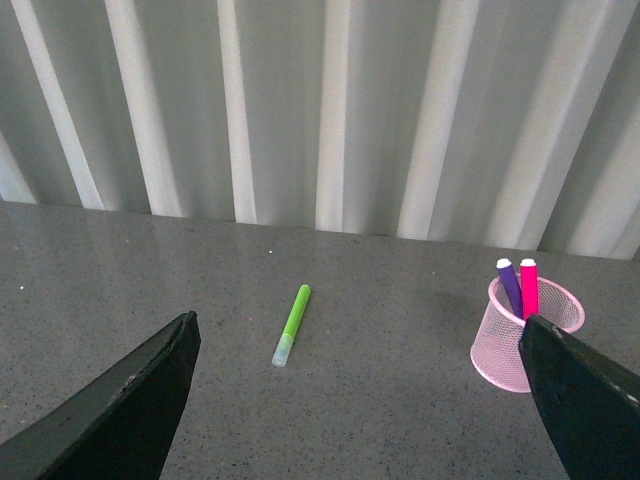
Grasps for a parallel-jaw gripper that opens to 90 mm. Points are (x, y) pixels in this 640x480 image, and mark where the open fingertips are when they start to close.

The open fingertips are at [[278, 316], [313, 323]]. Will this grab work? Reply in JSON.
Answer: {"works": true}

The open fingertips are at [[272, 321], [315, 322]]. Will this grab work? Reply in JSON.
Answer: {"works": true}

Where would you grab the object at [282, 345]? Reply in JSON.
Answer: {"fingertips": [[281, 320], [308, 325]]}

